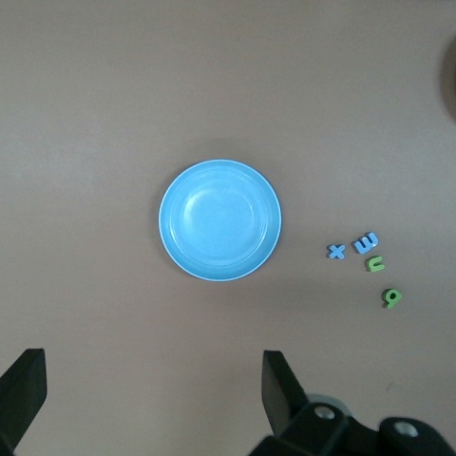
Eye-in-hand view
In reality, the blue plate at (x=219, y=219) is 8 inches wide.
The camera sees the blue plate at (x=219, y=219) at a depth of 24 inches.
